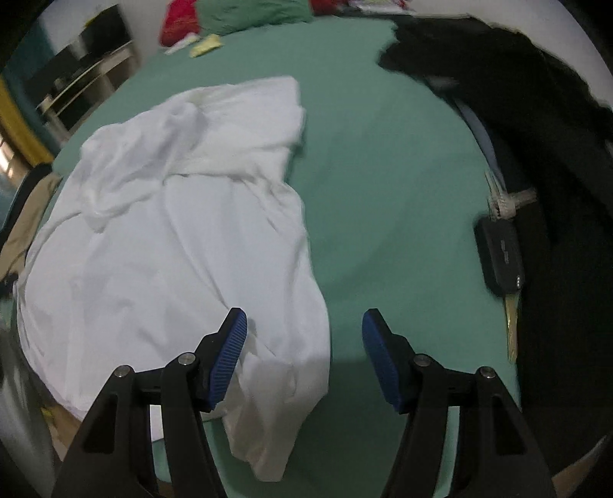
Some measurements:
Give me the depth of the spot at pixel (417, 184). Along the camera's viewing axis, the spot at pixel (417, 184) is 16.4 cm out.
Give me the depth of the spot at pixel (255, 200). Along the camera's viewing axis, the spot at pixel (255, 200) is 16.8 cm out.
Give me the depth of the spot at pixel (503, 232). Along the camera's viewing axis, the spot at pixel (503, 232) is 12.1 cm out.
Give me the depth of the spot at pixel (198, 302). Along the camera's viewing axis, the spot at pixel (198, 302) is 13.7 cm out.
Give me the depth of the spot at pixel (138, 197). Along the camera's viewing axis, the spot at pixel (138, 197) is 19.7 cm out.
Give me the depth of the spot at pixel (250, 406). Along the camera's viewing axis, the spot at pixel (250, 406) is 10.8 cm out.
